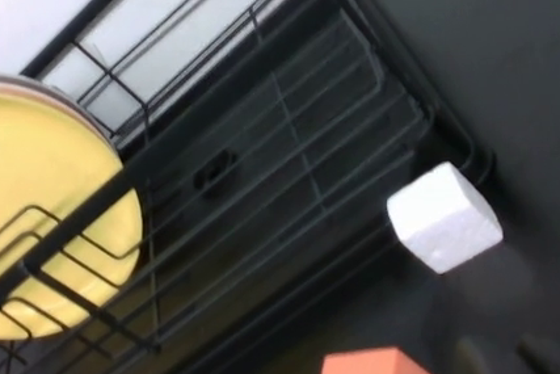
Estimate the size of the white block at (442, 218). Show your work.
Real size ~ 4.4 cm
Endpoints: (417, 179), (467, 258)
Size in pixels = sqrt((467 - 417)**2 + (258 - 179)**2) = 93 px
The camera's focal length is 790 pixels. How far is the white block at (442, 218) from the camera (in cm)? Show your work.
Distance = focal length * real size / size in pixels = 790 * 4.4 / 93 = 37.4 cm
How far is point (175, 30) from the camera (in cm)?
67.6
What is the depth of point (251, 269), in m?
0.449
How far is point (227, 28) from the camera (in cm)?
67.5
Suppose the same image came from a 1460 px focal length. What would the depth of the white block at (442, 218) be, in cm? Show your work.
Distance = focal length * real size / size in pixels = 1460 * 4.4 / 93 = 69.1 cm
